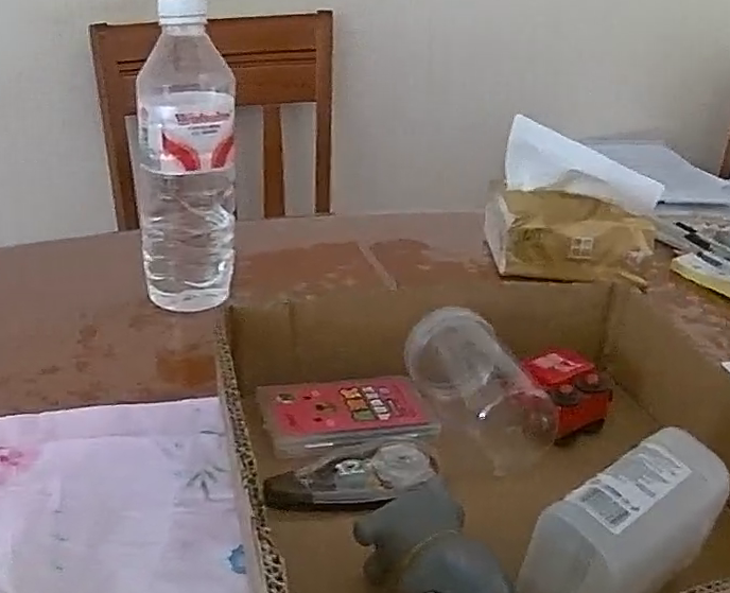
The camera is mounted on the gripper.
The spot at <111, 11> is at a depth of 118.4 centimetres.
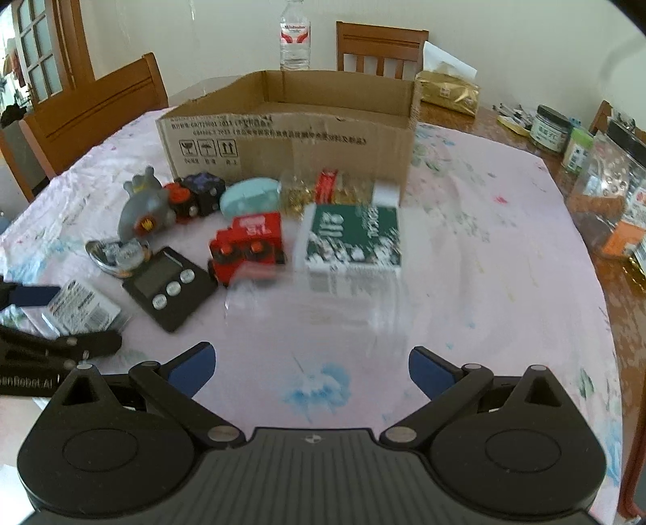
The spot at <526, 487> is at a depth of 3.2 centimetres.
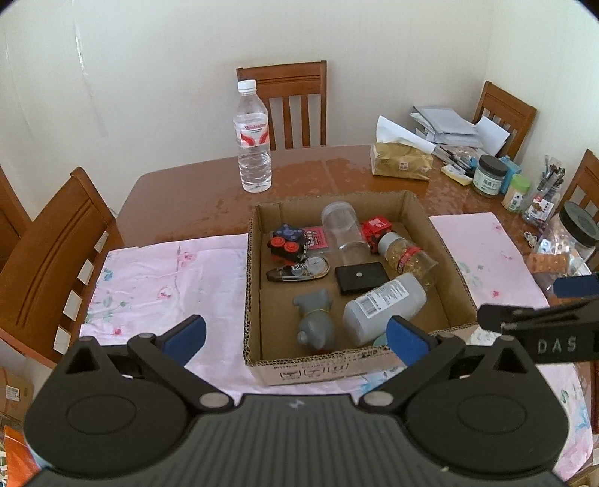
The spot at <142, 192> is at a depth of 59.0 centimetres.
